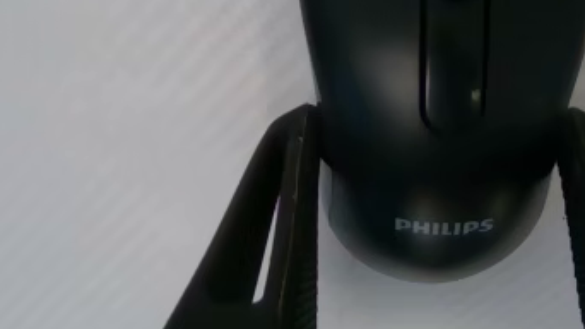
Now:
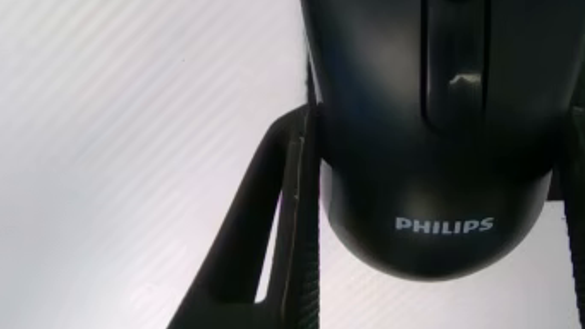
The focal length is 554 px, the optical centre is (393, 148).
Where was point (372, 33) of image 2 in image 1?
moved
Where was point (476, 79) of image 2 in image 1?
moved
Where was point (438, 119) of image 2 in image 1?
moved
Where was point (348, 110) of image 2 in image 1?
on the gripper
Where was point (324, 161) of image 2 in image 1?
on the gripper
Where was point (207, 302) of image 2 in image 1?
on the gripper
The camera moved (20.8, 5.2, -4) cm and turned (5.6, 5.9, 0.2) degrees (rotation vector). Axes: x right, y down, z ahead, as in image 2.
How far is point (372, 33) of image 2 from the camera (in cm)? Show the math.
Match in image 1: it moved, so can't triangulate
Estimated depth ≈ 9.8 cm
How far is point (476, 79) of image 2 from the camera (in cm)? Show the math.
Match in image 1: it moved, so can't triangulate
Estimated depth ≈ 10.0 cm
